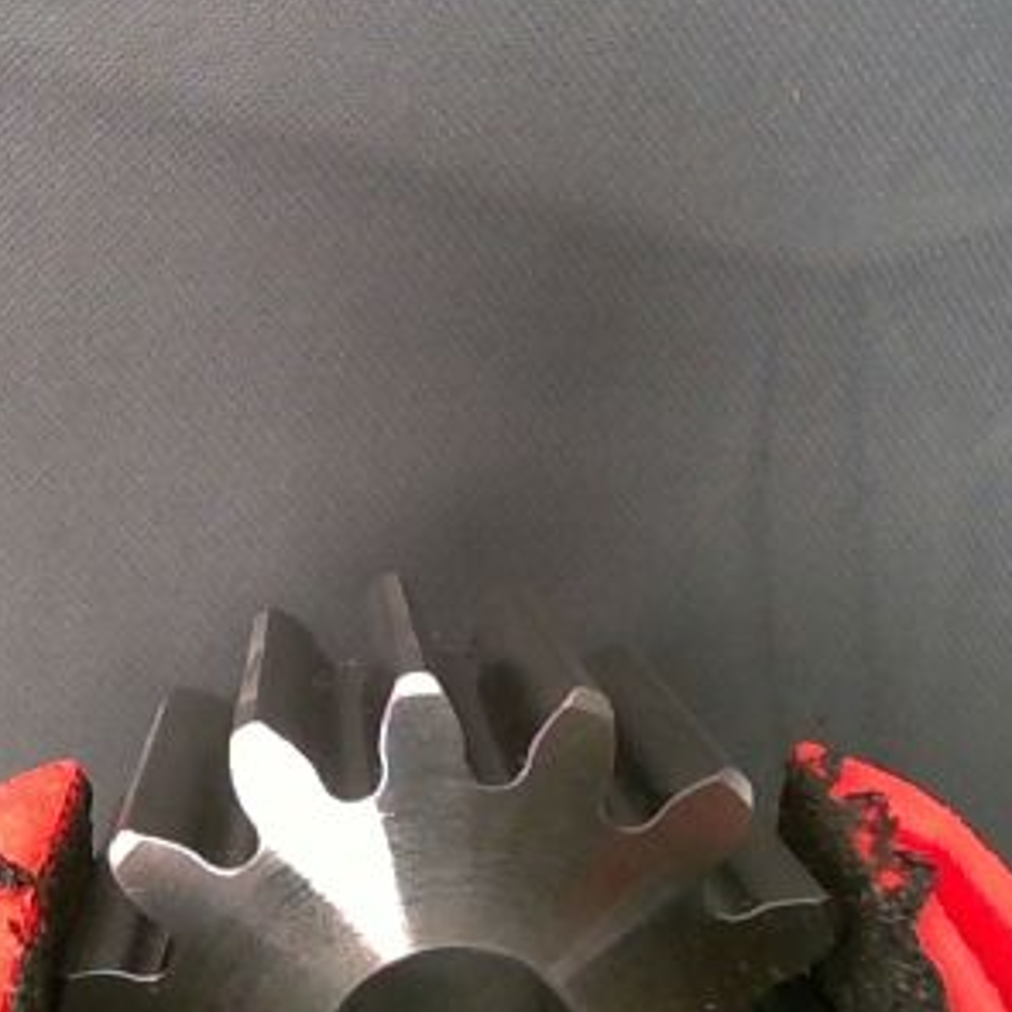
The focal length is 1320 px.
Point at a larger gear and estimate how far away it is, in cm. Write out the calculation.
Position in the image: (437, 979)
Edge pixels: (84, 934), (831, 934)
Apparent span = 831 - 84 = 747 px
Physical span: about 4.5 cm
Distance = focal length * physical span / apparent span = 1320 * 4.5 / 747 = 8.0 cm
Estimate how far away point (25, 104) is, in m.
0.133
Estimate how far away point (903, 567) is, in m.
0.156
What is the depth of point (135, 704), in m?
0.148
